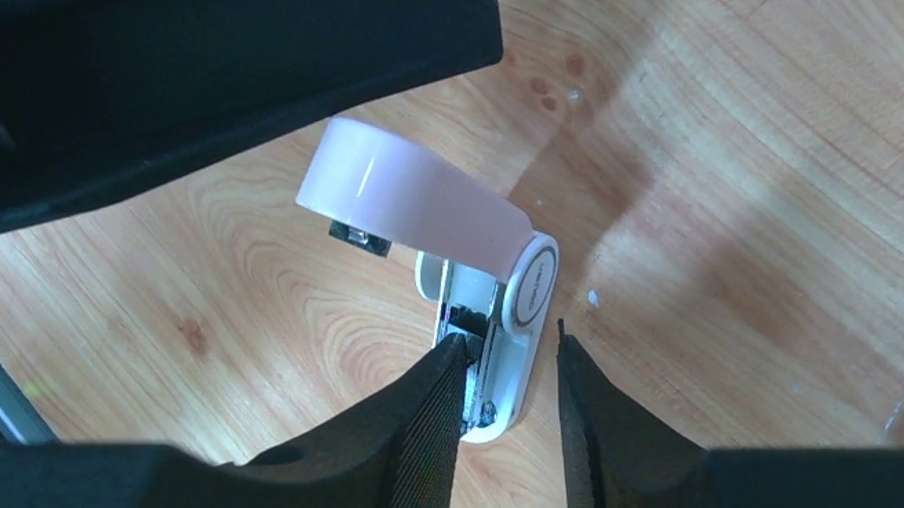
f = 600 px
Q1. Along the viewing direction, how far away is the stapler @ [383, 186]?
A1. 0.096m.

Q2. what's the side-to-side gap from the fingers to the stapler @ [383, 186]
A2. 0.018m left.

